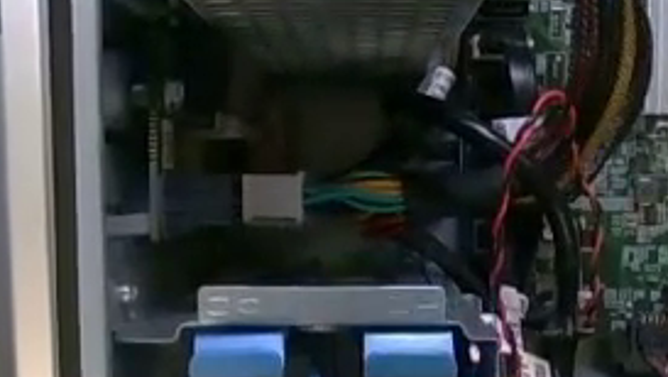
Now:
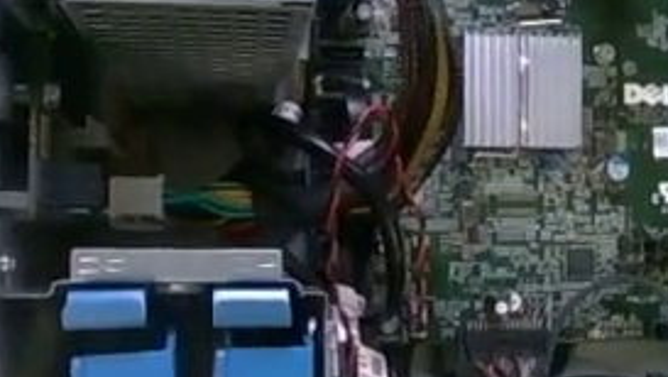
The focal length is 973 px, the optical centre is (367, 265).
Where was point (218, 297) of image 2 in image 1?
[371, 346]
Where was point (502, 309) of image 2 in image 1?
out of view
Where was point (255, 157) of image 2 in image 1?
[403, 134]
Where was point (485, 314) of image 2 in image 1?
[662, 306]
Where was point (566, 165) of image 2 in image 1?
out of view
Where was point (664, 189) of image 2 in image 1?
out of view
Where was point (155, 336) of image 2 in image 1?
out of view
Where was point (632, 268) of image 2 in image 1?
out of view
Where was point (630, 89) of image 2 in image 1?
out of view
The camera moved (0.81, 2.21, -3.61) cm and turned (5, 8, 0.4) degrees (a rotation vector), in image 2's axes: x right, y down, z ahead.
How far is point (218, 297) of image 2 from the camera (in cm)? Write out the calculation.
In image 1: (371, 346)
Lens distortion: small
Corrected for the turn = (371, 346) rotated by (-5, -8, -0.4) degrees = (234, 434)
Parallax in y = 434 - 297 = 137 px
Pixels from centre = 434 - 265 = 169 px
Depth = (focal length * move down - pixels from centre * move ahead) / parallax = (973 * 2.21 - 169 * (-3.61)) / 137 = (2150.33 - (-610.09)) / 137 = 2760.42 / 137 = 20.1 cm
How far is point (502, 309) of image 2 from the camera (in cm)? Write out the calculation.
In image 1: out of view, so can't triangulate
Estimated depth ~ 35.3 cm
